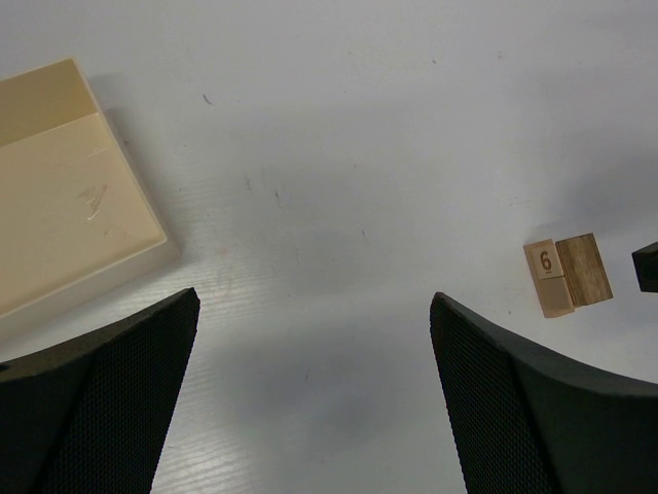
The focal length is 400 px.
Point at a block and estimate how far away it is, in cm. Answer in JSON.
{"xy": [581, 261], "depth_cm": 34.6}
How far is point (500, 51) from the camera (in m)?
0.44
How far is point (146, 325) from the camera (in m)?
0.11
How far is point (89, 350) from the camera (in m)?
0.09
